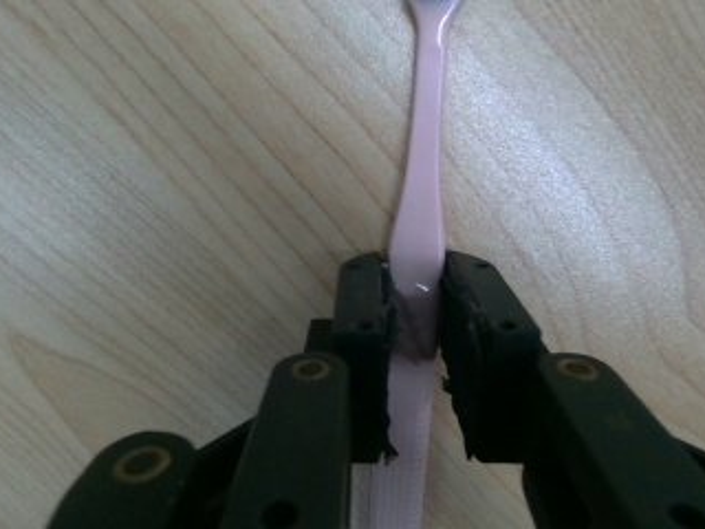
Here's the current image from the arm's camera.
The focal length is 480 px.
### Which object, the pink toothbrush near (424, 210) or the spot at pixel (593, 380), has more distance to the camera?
the pink toothbrush near (424, 210)

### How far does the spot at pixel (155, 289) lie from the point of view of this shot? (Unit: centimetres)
11.3 cm

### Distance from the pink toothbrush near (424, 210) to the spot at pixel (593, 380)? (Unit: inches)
1.9 in

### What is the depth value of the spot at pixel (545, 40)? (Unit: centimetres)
9.7 cm

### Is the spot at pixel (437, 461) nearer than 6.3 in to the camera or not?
yes

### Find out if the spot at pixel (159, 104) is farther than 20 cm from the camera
no

